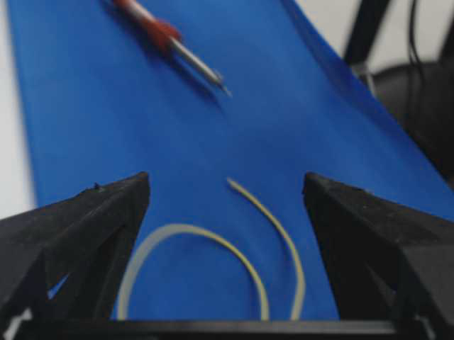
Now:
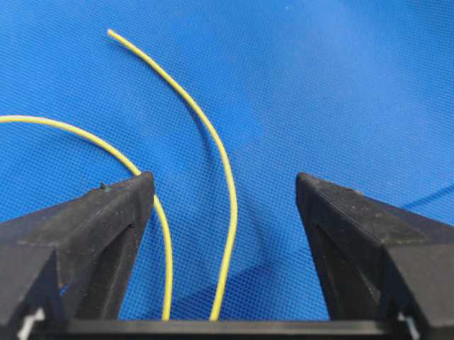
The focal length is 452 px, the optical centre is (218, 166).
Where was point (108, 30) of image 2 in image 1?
[227, 178]
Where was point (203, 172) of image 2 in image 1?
[282, 264]
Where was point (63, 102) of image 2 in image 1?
[203, 220]
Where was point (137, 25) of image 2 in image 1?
[243, 176]
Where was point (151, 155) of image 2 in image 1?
[252, 252]
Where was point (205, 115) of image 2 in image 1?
[283, 231]
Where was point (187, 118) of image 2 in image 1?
[272, 232]
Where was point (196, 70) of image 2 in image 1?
[277, 204]
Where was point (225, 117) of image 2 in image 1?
[295, 232]
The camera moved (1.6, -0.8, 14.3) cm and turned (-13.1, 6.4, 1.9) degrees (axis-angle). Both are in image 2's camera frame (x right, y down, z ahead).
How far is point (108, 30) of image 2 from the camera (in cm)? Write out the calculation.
In image 1: (227, 178)
Lens distortion: small
With the camera's turn undone = (227, 178) rotated by (13.1, -6.4, -1.9) degrees = (174, 74)
Shift in x = 174 - 108 = 66 px
Pixels from centre = 174 - 218 = -44 px
Depth = (focal length × move right - pixels from centre × move ahead) / shift = (452 × 1.6 - (-44) × 14.3) / 66 = (723.2 - (-629.2)) / 66 = 1352.4 / 66 = 20.5 cm
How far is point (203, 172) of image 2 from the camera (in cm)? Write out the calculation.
In image 1: (282, 264)
Lens distortion: small
With the camera's turn undone = (282, 264) rotated by (13.1, -6.4, -1.9) degrees = (231, 157)
Shift in x = 231 - 203 = 28 px
Pixels from centre = 231 - 218 = 13 px
Depth = (focal length × move right - pixels from centre × move ahead) / shift = (452 × 1.6 - 13 × 14.3) / 28 = (723.2 - 185.9) / 28 = 537.3 / 28 = 19.2 cm
